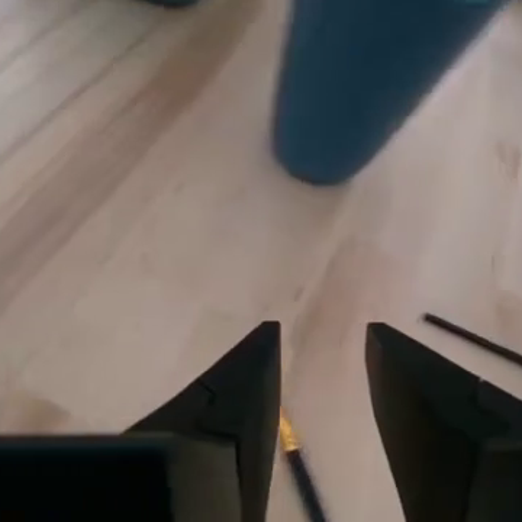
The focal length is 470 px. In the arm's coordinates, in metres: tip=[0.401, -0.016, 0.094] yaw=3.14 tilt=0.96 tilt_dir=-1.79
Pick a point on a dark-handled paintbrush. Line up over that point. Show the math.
Dark-handled paintbrush: pixel (299, 467)
Spot straight below the gripper: (239, 440)
Error right in the image ~ 0.025 m
Error up in the image ~ -0.009 m
Image right, in the arm's axes = (cos(yaw), sin(yaw)) = (cos(3.14), sin(3.14)) = (-1.000, 0.002)
Image up, in the arm's axes = (-sin(yaw), cos(yaw)) = (-0.002, -1.000)
Move = error right * image right + error up * image up = 0.025 * (-1.000, 0.002) + (-0.009) * (-0.002, -1.000) = (-0.025, 0.009) m
New position = tip + move = (0.401, -0.016) + (-0.025, 0.009) = (0.376, -0.007) m
Length of the move = sqrt((-0.025)**2 + 0.009**2) = 0.027 m
Lined up already (within 0.02 m)? 0.027 >= 0.02, so no
